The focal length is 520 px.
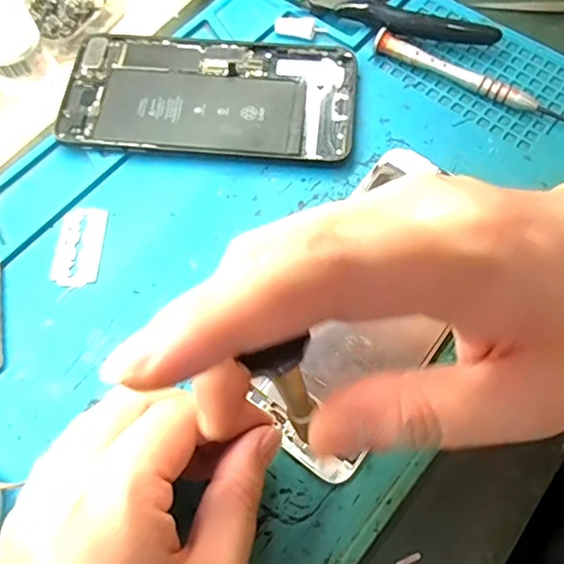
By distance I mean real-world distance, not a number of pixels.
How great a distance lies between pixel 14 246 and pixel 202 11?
0.580 feet

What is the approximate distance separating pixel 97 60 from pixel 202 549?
0.848 feet

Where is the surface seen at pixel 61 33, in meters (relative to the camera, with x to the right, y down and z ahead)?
(-0.131, -0.148, 0.312)

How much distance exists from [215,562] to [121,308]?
128 mm

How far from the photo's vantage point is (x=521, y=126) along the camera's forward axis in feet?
0.906

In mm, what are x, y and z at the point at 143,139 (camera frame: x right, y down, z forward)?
(-72, -74, 272)

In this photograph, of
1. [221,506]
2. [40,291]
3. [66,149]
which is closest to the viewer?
[221,506]

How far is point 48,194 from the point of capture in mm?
267

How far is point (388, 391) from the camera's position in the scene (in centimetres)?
13.7

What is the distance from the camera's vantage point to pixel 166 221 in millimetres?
261

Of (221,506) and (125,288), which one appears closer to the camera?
(221,506)

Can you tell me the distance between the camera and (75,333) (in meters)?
0.241

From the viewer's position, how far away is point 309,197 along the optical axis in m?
0.265

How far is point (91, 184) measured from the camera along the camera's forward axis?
26.9 cm

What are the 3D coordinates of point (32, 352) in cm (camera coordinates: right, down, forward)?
(-11.3, 3.2, 23.7)

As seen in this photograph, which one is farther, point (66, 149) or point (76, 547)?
point (66, 149)

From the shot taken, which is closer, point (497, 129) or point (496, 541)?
point (496, 541)

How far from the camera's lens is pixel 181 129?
27.5 centimetres

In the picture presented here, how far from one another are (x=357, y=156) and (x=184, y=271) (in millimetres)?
107

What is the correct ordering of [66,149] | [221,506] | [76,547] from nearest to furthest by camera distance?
[76,547] → [221,506] → [66,149]

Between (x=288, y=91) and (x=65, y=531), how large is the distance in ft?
0.757

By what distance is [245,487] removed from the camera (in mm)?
176

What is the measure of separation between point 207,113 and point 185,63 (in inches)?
1.46
